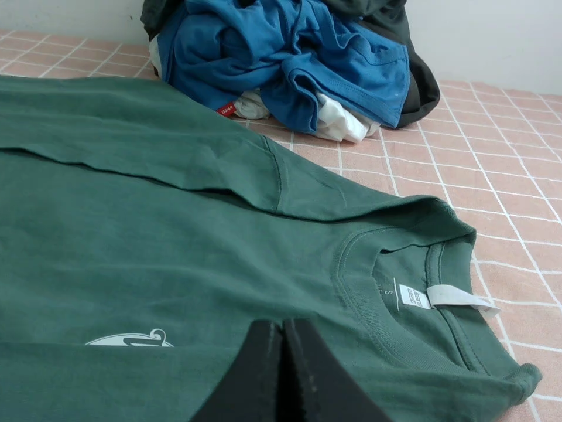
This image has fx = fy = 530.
Between the spot at [86, 80] and the spot at [115, 53], how far is it? Report lengths in millimeters. No need to be exact. 151
In this image, which is closer: the spot at [86, 80] or the spot at [281, 242]? spot at [281, 242]
how far away is the spot at [267, 155] from the camera in this shot
Report lengths in millimeters. No need to be exact. 471
camera distance: the spot at [115, 53] less than the spot at [372, 84]? Reply YES or NO. NO
